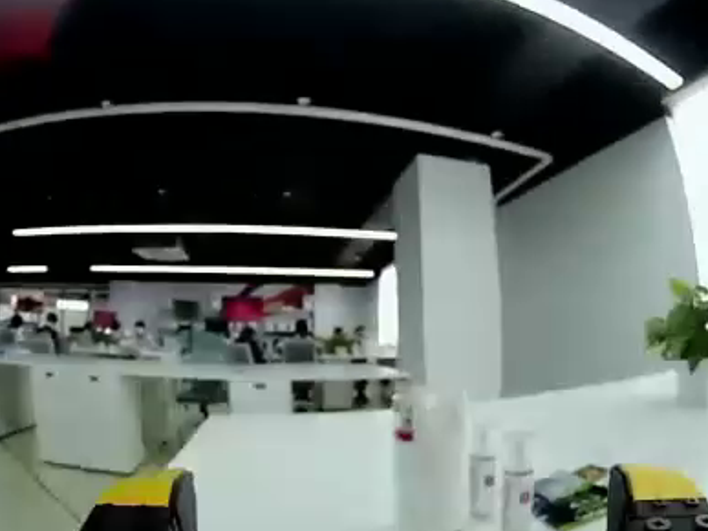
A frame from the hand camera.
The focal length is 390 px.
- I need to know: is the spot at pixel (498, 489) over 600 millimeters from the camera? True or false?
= false
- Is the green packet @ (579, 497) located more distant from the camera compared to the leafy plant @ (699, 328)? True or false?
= false
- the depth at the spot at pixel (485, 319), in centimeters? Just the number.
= 305.0
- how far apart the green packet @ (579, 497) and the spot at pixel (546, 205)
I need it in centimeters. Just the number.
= 356.0
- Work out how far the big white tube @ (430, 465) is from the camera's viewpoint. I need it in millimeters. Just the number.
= 318
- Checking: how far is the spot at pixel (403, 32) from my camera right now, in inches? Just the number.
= 84.3
